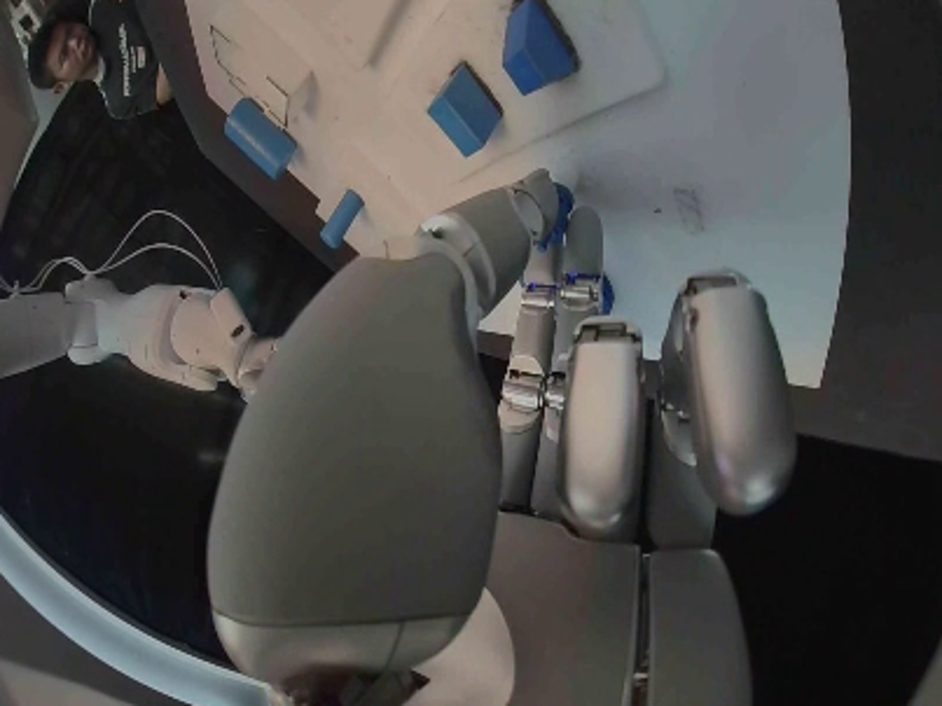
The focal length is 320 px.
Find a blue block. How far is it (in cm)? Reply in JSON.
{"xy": [463, 108], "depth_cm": 10.1}
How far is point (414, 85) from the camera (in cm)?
12.2
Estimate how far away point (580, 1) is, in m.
0.066
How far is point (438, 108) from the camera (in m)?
0.101
